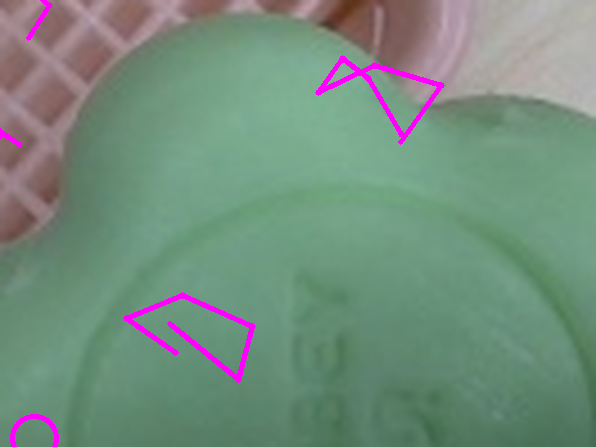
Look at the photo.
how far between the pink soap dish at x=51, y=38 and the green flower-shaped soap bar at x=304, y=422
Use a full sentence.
From the pink soap dish at x=51, y=38 to the green flower-shaped soap bar at x=304, y=422 it is 4.7 inches.
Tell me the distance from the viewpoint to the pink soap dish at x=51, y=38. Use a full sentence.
Along the camera's viewing axis, the pink soap dish at x=51, y=38 is 6.8 inches out.
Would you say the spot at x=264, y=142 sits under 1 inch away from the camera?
Nope.
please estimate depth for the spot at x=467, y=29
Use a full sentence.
Seen from the camera, the spot at x=467, y=29 lies at a depth of 6.2 inches.
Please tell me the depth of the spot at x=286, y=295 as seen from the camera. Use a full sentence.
The spot at x=286, y=295 has a depth from the camera of 2.8 inches.
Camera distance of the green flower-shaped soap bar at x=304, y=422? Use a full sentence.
The green flower-shaped soap bar at x=304, y=422 lies at roughly 2.8 inches from the camera.
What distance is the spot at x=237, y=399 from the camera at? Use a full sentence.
The camera sees the spot at x=237, y=399 at a depth of 2.8 inches.
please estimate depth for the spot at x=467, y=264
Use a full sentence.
From the lens, the spot at x=467, y=264 is about 2.9 inches away.
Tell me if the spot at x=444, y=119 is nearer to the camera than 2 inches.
Nope.
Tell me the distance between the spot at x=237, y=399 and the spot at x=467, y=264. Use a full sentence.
In the real scene, the spot at x=237, y=399 and the spot at x=467, y=264 are separated by 0.8 inches, point to point.
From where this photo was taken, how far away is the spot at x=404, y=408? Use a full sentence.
The spot at x=404, y=408 has a depth from the camera of 2.9 inches.
